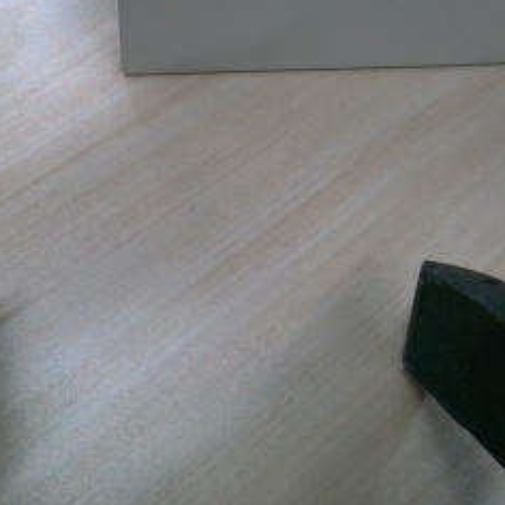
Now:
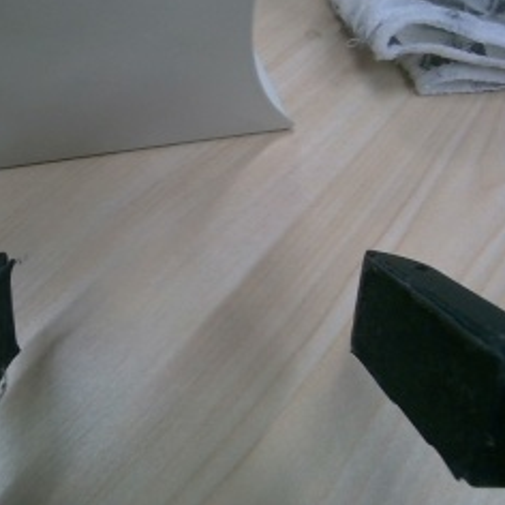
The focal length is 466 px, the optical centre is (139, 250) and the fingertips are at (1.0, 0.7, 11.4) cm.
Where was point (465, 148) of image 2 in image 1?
out of view
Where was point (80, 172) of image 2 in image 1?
[350, 84]
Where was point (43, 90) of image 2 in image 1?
out of view
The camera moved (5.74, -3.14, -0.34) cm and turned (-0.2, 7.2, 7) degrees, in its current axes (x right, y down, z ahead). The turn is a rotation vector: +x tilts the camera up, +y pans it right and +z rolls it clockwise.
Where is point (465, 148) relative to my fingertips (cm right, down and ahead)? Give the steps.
Same point in image 1: out of view, so can't triangulate
Depth: about 15.6 cm
Right of the camera = (x - centre x) * depth / focal length = (465 - 139) * 15.6 / 466 = 10.9 cm
Down from the camera = (y - centre y) * depth / focal length = (148 - 250) * 15.6 / 466 = -3.4 cm
From the fingertips = (right, down, depth) - fingertips = (10.9, -3.4, 15.6) - (1.0, 0.7, 11.4) = (9.9, -4.1, 4.2) cm
Between the fingers? no
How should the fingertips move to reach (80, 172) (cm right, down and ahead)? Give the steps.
Same point in image 1: (350, 84)
Lens distortion: small
Without the rotation = (350, 84) rotated by (0.2, -7.2, -7) degrees = (263, 70)
Disparity in x = 263 - 80 = 183 px
Pixels from centre = 263 - 139 = 124 px
Depth = (focal length * move right - pixels from centre * move ahead) / disparity = (466 * 5.74 - 124 * (-0.34)) / 183 = (2674.84 - (-42.16)) / 183 = 2717 / 183 = 14.8 cm
Right of the camera = (x - centre x) * depth / focal length = (80 - 139) * 14.8 / 466 = -1.9 cm
Down from the camera = (y - centre y) * depth / focal length = (172 - 250) * 14.8 / 466 = -2.5 cm
From the fingertips = (right, down, depth) - fingertips = (-1.9, -2.5, 14.8) - (1.0, 0.7, 11.4) = (-2.9, -3.2, 3.4) cm
Between the fingers? no
